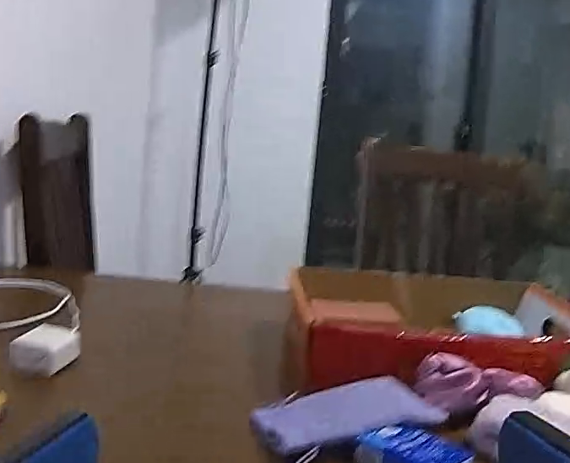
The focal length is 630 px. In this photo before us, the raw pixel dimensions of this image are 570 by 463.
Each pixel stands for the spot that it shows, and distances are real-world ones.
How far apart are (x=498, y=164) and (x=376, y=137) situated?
34.46 inches

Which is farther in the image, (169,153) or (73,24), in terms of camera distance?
(169,153)

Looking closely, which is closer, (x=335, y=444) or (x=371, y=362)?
(x=335, y=444)

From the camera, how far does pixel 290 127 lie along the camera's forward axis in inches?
85.76

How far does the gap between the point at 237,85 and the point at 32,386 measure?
174.5cm

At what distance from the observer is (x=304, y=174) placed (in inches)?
87.01

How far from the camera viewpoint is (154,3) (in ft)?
6.719

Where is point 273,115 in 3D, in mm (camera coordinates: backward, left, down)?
(-2167, 42, -404)

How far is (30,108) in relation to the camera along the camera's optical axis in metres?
1.082

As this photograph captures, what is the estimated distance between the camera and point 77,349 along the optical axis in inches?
23.18

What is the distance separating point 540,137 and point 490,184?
3.252 ft

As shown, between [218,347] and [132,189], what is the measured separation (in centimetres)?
145.5

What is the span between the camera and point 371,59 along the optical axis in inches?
89.62

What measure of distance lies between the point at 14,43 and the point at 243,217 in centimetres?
132.5

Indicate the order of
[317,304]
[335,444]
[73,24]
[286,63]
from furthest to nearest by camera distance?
[286,63], [73,24], [317,304], [335,444]

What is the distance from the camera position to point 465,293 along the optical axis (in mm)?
799

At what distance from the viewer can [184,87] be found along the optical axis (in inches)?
83.92

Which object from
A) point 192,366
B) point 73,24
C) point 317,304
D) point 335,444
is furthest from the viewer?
point 73,24

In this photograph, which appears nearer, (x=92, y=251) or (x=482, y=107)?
(x=92, y=251)

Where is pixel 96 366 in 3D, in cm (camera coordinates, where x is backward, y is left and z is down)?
(-58.8, 18.4, 13.0)

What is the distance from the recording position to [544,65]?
2278 mm

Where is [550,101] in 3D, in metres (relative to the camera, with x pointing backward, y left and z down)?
(-2.306, -1.041, -0.523)

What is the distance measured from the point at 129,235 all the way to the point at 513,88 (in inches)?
60.20
